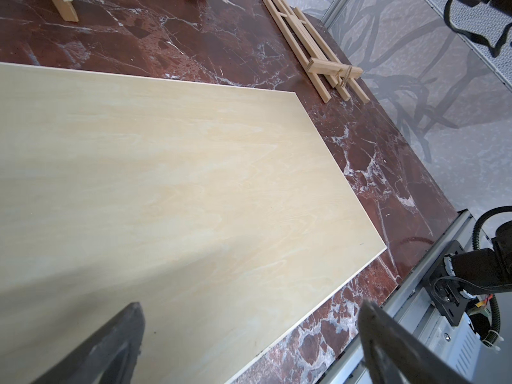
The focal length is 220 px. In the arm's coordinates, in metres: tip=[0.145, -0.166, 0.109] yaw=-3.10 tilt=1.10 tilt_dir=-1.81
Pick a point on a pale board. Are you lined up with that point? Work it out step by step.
Pale board: at (166, 194)
Where the gripper would land if it went straight down: (190, 322)
Error right in the image ≈ -0.037 m
Error up in the image ≈ 0.099 m
Image right, in the arm's axes = (cos(yaw), sin(yaw)) = (cos(-3.10), sin(-3.10)) = (-0.999, -0.042)
Image up, in the arm's axes = (-sin(yaw), cos(yaw)) = (0.042, -0.999)
Move = error right × image right + error up × image up = -0.037 × (-0.999, -0.042) + 0.099 × (0.042, -0.999) = (0.041, -0.097) m
Goal = tip + move = (0.145, -0.166) + (0.041, -0.097) = (0.186, -0.263) m
Distance to move = √(0.041² + (-0.097)²) = 0.105 m
Lined up (within 0.02 m)? 0.105 ≥ 0.02, so no
